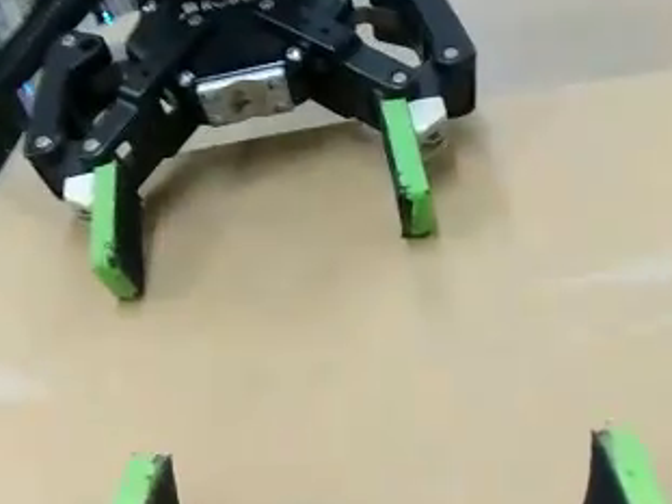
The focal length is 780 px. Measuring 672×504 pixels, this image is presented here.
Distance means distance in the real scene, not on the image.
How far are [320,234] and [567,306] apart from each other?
0.082 metres

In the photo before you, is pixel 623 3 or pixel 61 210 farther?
pixel 623 3

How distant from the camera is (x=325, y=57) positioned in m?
0.252

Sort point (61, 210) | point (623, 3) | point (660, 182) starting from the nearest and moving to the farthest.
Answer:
point (660, 182) → point (61, 210) → point (623, 3)

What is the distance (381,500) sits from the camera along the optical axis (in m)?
0.167

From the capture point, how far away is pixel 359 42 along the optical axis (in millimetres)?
250

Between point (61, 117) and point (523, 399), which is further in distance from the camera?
point (61, 117)

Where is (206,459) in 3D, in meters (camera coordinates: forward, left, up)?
(0.186, 0.032, -0.051)

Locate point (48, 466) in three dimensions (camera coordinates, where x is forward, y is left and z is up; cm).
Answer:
(19.3, 7.6, -5.7)

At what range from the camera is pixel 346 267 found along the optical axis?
23.0 cm

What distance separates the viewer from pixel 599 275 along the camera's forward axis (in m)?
0.204

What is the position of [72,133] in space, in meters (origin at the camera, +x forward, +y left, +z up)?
(0.261, 0.092, 0.041)

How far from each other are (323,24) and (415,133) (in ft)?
0.176

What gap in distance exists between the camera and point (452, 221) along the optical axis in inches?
9.22

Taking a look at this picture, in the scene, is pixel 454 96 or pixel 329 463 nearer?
pixel 329 463

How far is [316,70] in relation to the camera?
0.262 meters

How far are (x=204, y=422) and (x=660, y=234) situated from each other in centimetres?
13.5

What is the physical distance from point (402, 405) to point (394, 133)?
0.085m

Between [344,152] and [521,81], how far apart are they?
9.87 inches

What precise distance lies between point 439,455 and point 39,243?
0.574 ft

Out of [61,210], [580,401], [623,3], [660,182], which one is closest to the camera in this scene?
[580,401]

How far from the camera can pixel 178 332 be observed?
224 mm

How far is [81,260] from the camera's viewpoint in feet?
0.856
